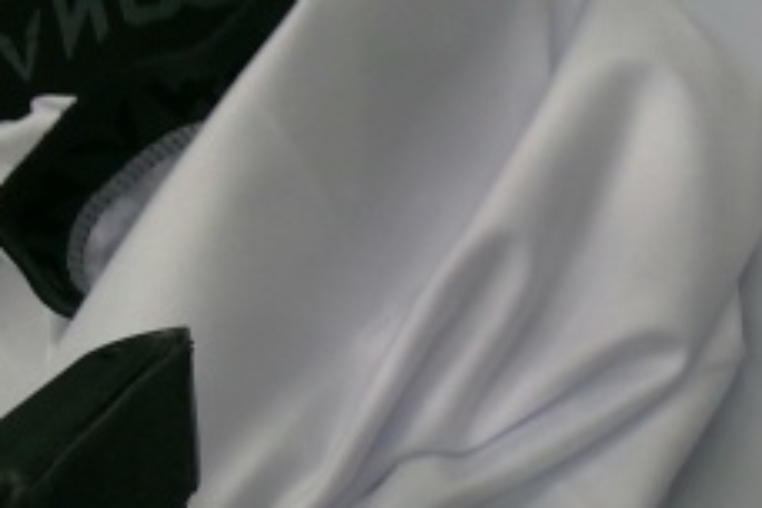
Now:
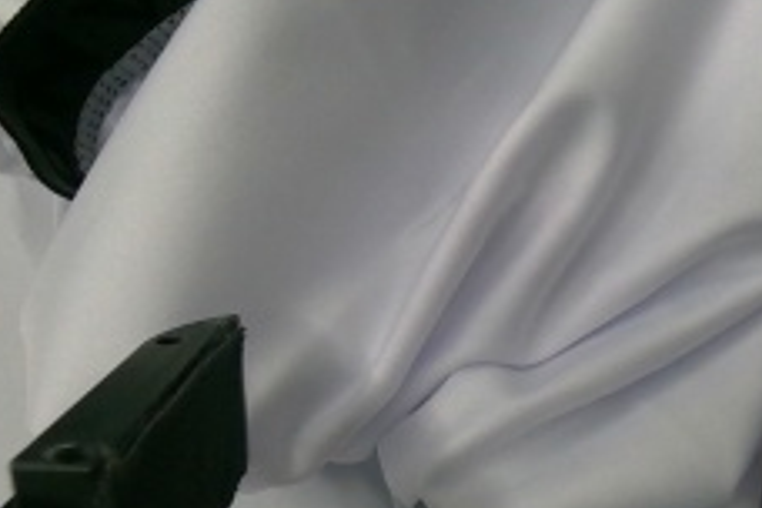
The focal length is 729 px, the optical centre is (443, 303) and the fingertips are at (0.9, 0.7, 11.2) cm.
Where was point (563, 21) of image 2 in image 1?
[488, 165]
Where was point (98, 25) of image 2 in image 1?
[89, 159]
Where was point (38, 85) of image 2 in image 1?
[37, 213]
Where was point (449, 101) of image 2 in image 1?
[394, 233]
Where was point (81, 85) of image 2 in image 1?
[73, 206]
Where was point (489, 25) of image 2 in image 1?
[426, 170]
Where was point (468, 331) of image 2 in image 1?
[414, 425]
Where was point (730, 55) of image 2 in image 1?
[623, 196]
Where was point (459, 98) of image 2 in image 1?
[403, 230]
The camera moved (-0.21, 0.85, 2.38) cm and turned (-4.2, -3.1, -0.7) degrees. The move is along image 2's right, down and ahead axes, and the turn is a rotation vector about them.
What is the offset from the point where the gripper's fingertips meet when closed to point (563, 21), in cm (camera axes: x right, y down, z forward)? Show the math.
In image 1: (488, 165)
Lens distortion: small
Corrected for the turn = (488, 165) rotated by (4.2, 3.1, 0.7) degrees = (531, 109)
Parallax in y = 109 - 21 = 88 px
Pixels from centre = 109 - 303 = -194 px
Depth = (focal length · move down - pixels from centre · move ahead) / parallax = (729 · 0.85 - (-194) · 2.38) / 88 = (619.65 - (-461.72)) / 88 = 1081.37 / 88 = 12.3 cm
Right of the camera = (x - centre x) · depth / focal length = (563 - 443) · 12.3 / 729 = 2.0 cm
Down from the camera = (y - centre y) · depth / focal length = (21 - 303) · 12.3 / 729 = -4.8 cm
From the fingertips = (right, down, depth) - fingertips = (2.0, -4.8, 12.3) - (0.9, 0.7, 11.2) = (1.1, -5.5, 1.1) cm
Would closing now pinch that exact spot? no
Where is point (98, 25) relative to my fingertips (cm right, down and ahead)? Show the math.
In image 1: (89, 159)
Lens distortion: small
Corrected for the turn = (89, 159) rotated by (4.2, 3.1, 0.7) degrees = (133, 103)
Parallax in y = 103 - 25 = 78 px
Pixels from centre = 103 - 303 = -200 px
Depth = (focal length · move down - pixels from centre · move ahead) / parallax = (729 · 0.85 - (-200) · 2.38) / 78 = (619.65 - (-476)) / 78 = 1095.65 / 78 = 14.0 cm
Right of the camera = (x - centre x) · depth / focal length = (98 - 443) · 14.0 / 729 = -6.6 cm
Down from the camera = (y - centre y) · depth / focal length = (25 - 303) · 14.0 / 729 = -5.3 cm
From the fingertips = (right, down, depth) - fingertips = (-6.6, -5.3, 14.0) - (0.9, 0.7, 11.2) = (-7.5, -6.0, 2.8) cm
Would closing now pinch that exact spot? no
